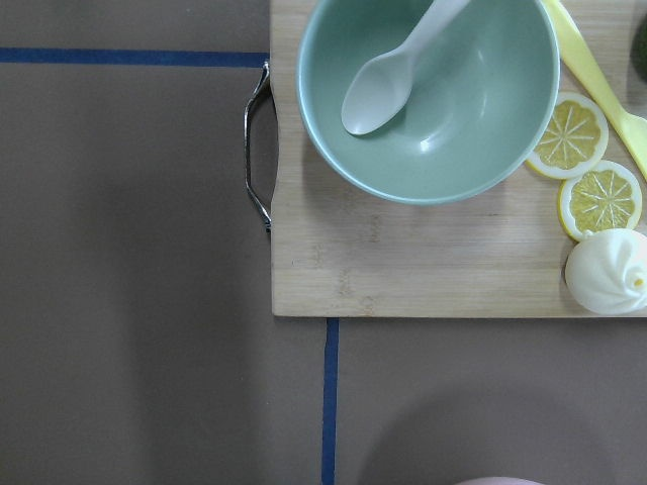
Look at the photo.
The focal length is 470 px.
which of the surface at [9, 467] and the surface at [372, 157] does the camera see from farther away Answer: surface at [9, 467]
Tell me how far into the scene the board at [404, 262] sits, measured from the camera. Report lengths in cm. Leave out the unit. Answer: 33.0
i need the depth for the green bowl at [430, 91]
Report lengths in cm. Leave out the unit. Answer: 29.9
